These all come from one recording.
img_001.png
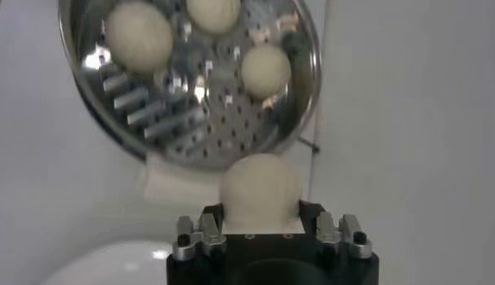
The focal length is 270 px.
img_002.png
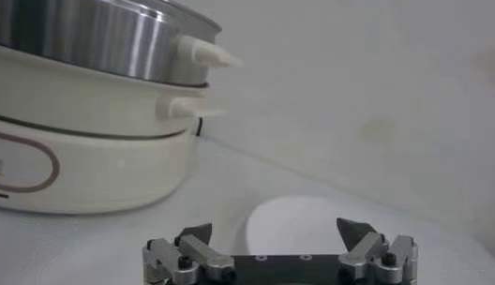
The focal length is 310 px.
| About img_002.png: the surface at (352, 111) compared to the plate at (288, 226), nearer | The plate at (288, 226) |
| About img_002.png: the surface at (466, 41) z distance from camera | 54.5 centimeters |
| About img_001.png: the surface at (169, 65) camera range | 34.5 centimeters |
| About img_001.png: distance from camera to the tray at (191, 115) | 35.0 centimeters |
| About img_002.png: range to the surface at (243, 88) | 67.2 centimeters |
